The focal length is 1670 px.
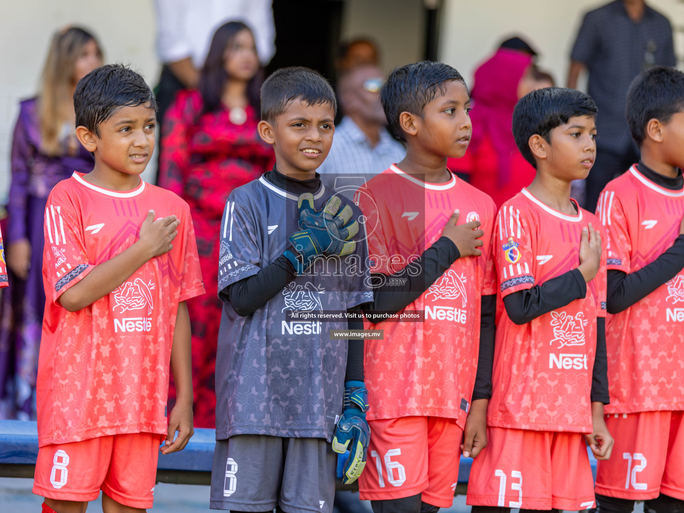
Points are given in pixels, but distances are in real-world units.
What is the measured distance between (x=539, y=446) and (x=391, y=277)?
748 millimetres

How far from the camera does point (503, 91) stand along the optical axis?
9384 millimetres

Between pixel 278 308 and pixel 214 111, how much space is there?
130 inches

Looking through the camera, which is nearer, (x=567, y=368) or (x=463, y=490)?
(x=567, y=368)

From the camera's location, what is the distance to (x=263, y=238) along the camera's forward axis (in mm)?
5209

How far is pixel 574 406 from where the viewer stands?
550 centimetres

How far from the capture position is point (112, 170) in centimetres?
530

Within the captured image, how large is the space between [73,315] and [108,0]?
597 centimetres

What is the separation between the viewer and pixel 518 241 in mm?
5601

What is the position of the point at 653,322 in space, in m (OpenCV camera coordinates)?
(1.11, 0.24, 5.97)

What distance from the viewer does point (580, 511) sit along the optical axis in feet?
19.0

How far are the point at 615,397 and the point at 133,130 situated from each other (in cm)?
201

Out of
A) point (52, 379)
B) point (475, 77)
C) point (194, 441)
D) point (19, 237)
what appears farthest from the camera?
point (475, 77)

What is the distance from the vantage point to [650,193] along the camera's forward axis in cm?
617

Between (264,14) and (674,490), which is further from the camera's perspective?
(264,14)

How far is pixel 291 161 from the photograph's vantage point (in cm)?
535

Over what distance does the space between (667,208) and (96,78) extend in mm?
2157

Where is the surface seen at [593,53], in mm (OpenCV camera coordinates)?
(1541, -1242, 10222)

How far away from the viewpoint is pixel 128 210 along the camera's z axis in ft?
17.3

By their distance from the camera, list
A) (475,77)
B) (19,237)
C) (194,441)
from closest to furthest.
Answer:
(194,441) < (19,237) < (475,77)

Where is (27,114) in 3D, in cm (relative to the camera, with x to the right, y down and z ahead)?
(-158, -71, 839)

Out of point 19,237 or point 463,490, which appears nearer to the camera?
point 463,490

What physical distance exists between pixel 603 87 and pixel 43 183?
3.59m
